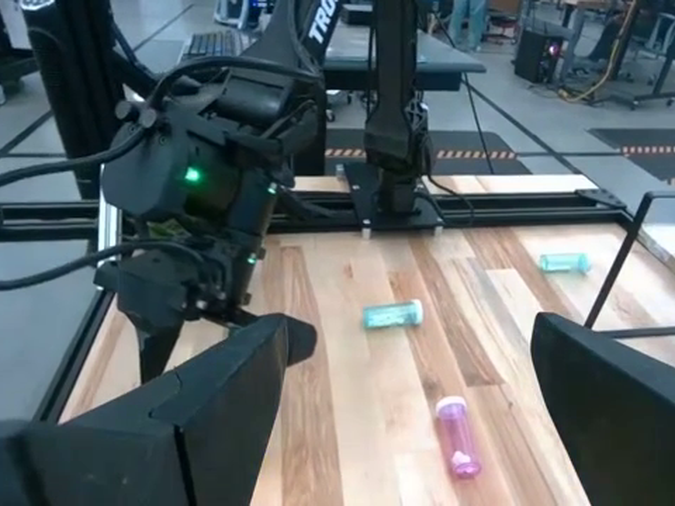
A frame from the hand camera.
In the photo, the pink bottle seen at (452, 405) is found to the right of the gripper.
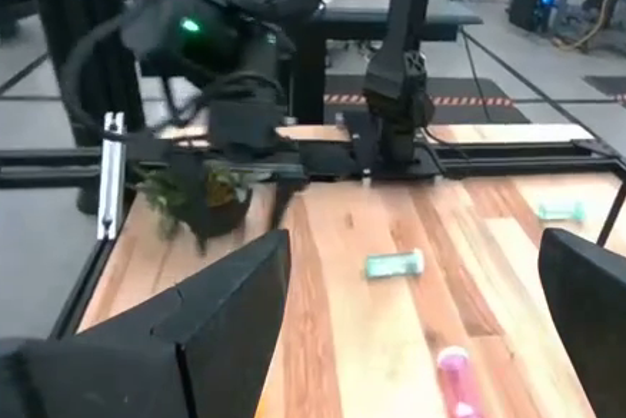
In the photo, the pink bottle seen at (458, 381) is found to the right of the gripper.
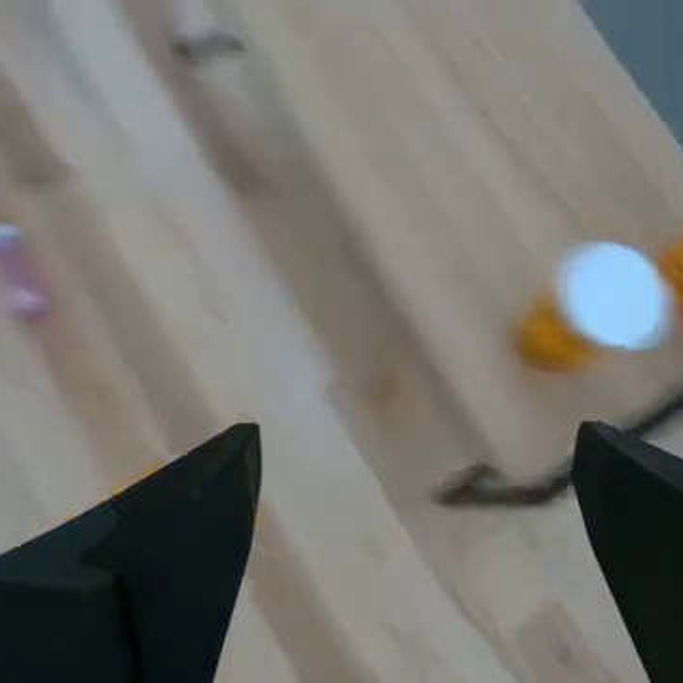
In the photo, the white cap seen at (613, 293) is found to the right of the gripper.
